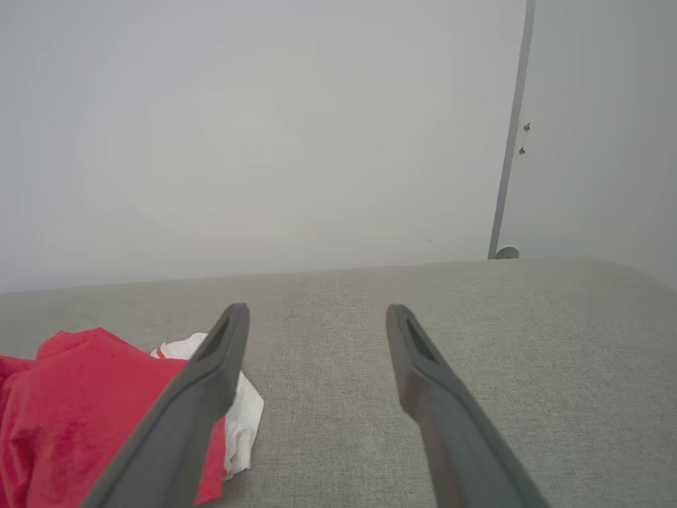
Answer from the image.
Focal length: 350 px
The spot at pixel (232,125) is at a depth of 53 centimetres.
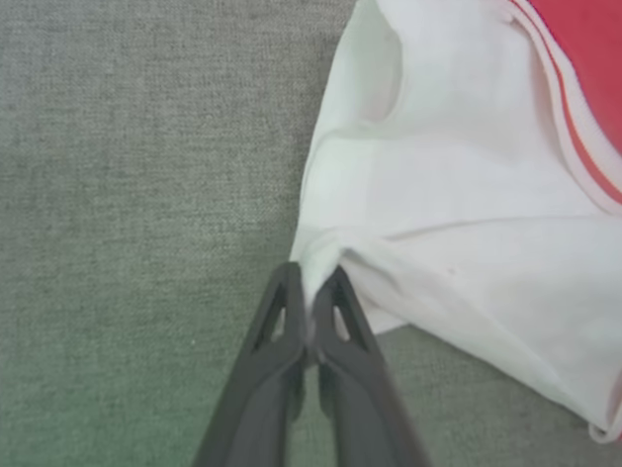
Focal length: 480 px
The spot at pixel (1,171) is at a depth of 13 centimetres.
